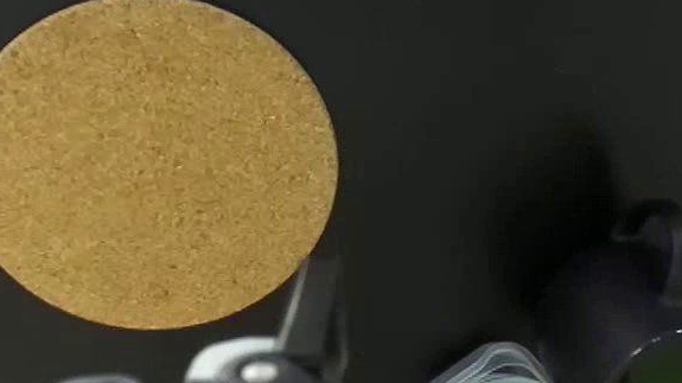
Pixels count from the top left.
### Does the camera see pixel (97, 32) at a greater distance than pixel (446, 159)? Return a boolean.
False

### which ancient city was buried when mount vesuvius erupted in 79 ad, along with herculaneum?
pompeii

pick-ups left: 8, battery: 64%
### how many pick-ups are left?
8 pick-ups

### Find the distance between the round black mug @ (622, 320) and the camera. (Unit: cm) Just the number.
43.7

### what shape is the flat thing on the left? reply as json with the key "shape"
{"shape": "round"}

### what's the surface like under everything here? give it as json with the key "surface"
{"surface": "plain, dark and flat"}

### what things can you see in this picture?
there's a cork-like disc, a dark mug-like thing with a handle, something clear at the bottom edge, and part of a gripper.

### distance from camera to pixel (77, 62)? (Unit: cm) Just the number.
42.3

